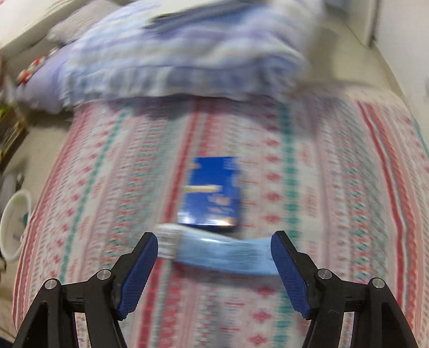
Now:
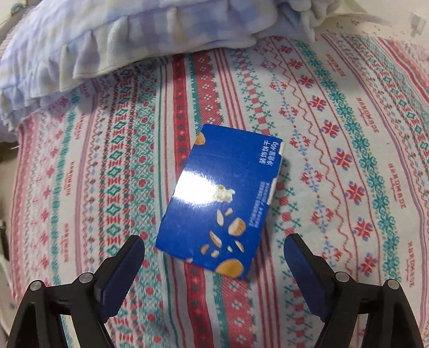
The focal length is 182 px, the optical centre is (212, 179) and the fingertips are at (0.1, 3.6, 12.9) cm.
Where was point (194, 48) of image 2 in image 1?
[210, 94]
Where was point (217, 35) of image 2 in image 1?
[223, 90]
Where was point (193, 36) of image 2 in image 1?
[211, 88]
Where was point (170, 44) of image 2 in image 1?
[197, 89]
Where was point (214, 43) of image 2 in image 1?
[221, 94]
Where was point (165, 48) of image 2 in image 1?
[193, 91]
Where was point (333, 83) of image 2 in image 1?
[292, 132]
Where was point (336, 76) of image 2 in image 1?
[296, 127]
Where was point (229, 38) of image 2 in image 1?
[231, 93]
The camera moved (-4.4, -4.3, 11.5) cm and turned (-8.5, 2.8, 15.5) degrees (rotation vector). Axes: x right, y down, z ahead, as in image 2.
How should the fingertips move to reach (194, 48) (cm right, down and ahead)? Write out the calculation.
Same point in image 1: (210, 94)
Lens distortion: large, but it mostly cancels out here
Without the rotation = (210, 94) rotated by (8.5, -2.8, -15.5) degrees = (172, 64)
Parallax in x = 172 − 194 = -22 px
Pixels from centre = 172 − 212 = -40 px
Depth = (focal length × move right − pixels from centre × move ahead) ÷ parallax = (182 × (-4.4) − (-40) × 11.5) ÷ (-22) = (-800.8 − (-460)) ÷ (-22) = -340.8 ÷ (-22) = 15.5 cm
Right of the camera ≈ -1.9 cm
Down from the camera ≈ -13.8 cm
From the fingertips = (right, down, depth) − fingertips = (-1.9, -13.8, 15.5) − (0.1, 3.6, 12.9) = (-2.0, -17.4, 2.6) cm
If I closed now, would that point be between the fingertips? no
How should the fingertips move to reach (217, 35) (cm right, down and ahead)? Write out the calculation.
Same point in image 1: (223, 90)
Lens distortion: too large to triangulate
Depth by eye ≈ 13.5 cm
Right of the camera ≈ 0.5 cm
Down from the camera ≈ -13.9 cm
From the fingertips = (right, down, depth) − fingertips = (0.5, -13.9, 13.5) − (0.1, 3.6, 12.9) = (0.4, -17.5, 0.6) cm
If I closed now, would that point be between the fingertips? no
